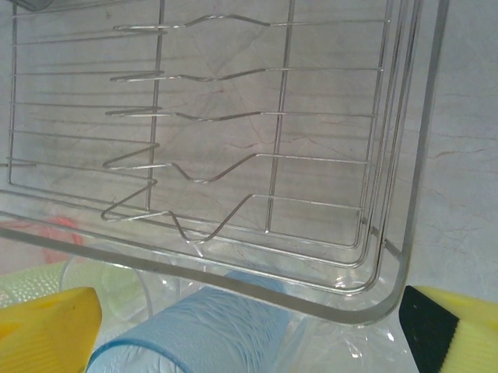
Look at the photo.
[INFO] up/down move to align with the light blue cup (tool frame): down 6.1 cm
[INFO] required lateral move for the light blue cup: left
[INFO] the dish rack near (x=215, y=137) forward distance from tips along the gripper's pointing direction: 19.1 cm
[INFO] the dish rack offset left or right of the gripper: left 2.9 cm
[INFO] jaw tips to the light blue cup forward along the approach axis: 3.8 cm
